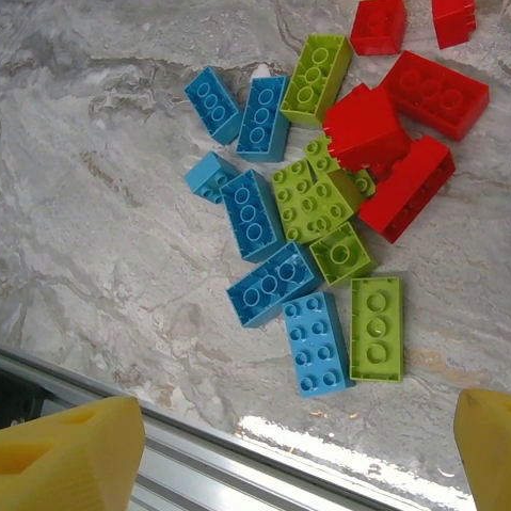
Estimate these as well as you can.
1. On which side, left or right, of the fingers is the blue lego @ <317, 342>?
Right
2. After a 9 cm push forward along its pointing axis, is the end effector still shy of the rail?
Yes
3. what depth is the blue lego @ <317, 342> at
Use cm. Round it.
27 cm
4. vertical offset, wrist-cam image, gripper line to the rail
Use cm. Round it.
21 cm down
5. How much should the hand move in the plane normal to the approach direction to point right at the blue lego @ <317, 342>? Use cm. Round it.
1 cm right / 9 cm down
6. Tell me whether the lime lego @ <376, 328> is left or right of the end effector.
Right
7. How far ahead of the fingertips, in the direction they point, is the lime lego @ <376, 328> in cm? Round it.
15 cm
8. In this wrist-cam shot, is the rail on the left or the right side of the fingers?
Left
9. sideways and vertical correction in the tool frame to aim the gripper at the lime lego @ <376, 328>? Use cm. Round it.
5 cm right / 8 cm down
